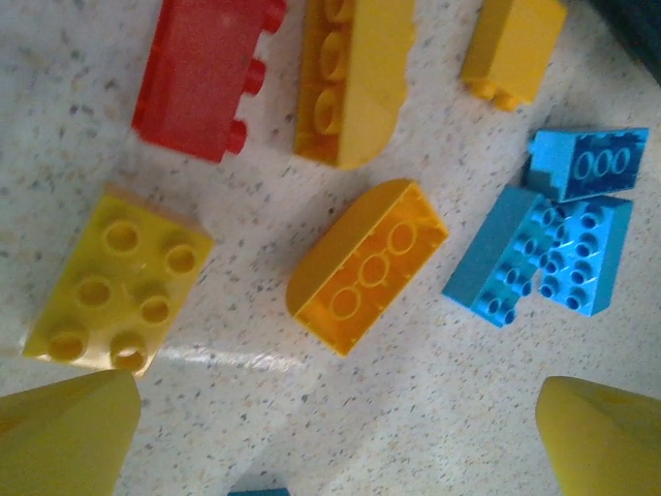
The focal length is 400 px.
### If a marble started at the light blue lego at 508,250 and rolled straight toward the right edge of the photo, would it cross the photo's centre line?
No.

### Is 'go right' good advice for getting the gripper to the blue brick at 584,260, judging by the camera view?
Yes.

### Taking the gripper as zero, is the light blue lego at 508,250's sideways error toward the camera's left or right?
Right.

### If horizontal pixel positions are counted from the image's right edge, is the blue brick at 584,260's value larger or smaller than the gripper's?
Smaller.

